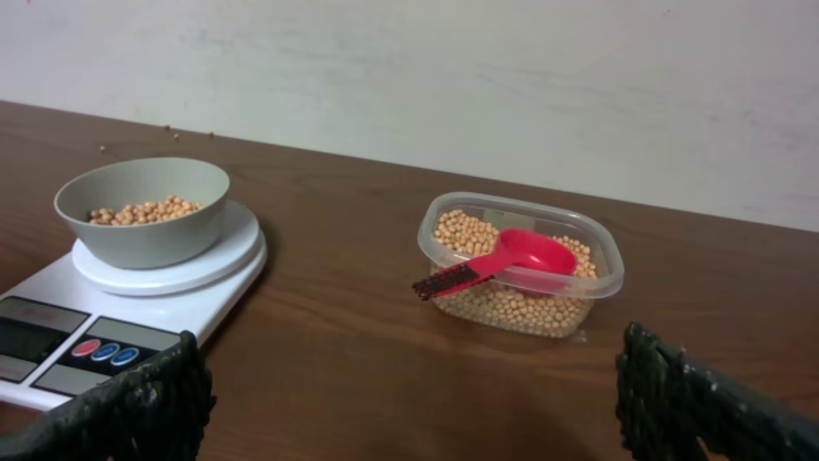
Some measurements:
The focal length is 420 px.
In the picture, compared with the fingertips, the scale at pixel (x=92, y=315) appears higher.
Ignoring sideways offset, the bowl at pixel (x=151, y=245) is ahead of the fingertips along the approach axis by 7.4 inches.
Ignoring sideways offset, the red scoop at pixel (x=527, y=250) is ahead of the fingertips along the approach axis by 9.1 inches.
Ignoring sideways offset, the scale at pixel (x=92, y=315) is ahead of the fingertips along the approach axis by 6.6 inches.
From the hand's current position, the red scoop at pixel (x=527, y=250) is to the right.
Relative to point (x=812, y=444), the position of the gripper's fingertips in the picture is higher.
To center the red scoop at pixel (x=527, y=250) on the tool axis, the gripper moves 3.9 inches to the right and 3.4 inches down.
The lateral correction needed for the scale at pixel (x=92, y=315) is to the left.
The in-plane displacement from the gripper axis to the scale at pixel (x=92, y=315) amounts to 8.8 inches to the left and 4.2 inches down.
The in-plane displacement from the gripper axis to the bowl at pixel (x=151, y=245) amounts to 7.1 inches to the left and 2.4 inches down.
